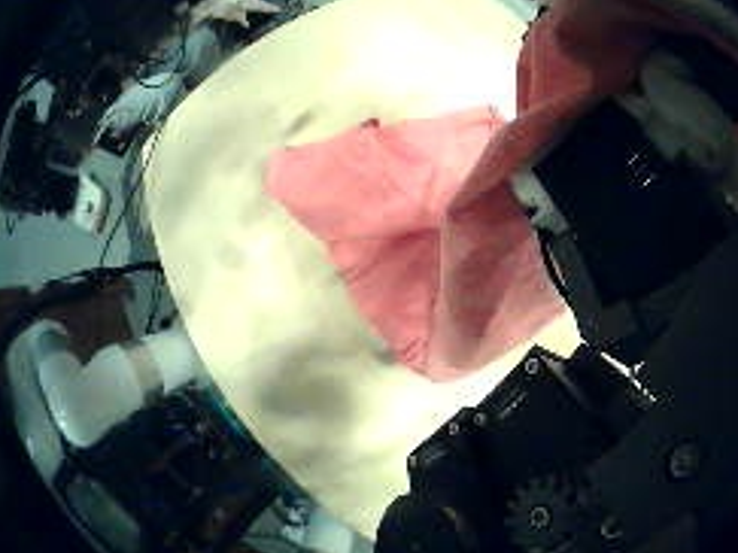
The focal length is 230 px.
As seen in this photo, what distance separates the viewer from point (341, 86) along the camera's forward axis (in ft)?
0.806

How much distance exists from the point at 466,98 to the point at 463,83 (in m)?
0.026

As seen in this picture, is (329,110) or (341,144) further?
(329,110)

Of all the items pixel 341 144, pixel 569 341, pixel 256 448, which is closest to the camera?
pixel 341 144

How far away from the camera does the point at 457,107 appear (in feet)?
0.731

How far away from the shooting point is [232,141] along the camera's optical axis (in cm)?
27.9

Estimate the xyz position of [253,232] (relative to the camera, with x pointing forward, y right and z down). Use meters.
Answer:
(0.282, -0.152, -0.055)

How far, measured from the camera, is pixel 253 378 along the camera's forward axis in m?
0.304

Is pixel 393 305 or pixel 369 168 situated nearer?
pixel 369 168

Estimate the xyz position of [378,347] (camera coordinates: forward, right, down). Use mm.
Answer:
(268, 10, 85)

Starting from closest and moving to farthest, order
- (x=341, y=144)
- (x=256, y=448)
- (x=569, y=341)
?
(x=341, y=144)
(x=569, y=341)
(x=256, y=448)

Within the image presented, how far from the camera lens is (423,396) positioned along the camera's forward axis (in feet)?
0.864

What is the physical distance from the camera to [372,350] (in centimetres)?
26.9

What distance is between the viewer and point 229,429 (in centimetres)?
38.2

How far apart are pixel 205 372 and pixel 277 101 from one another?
0.454 meters

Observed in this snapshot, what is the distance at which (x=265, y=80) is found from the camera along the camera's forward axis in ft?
0.867

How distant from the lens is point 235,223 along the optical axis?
0.286m

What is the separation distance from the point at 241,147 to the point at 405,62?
0.258 meters

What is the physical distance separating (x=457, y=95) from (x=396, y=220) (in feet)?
0.632

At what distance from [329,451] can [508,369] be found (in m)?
0.279

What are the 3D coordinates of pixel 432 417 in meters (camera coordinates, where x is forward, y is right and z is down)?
(0.264, 0.078, 0.185)

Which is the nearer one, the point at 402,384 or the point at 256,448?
the point at 402,384

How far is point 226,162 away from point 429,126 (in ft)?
0.937
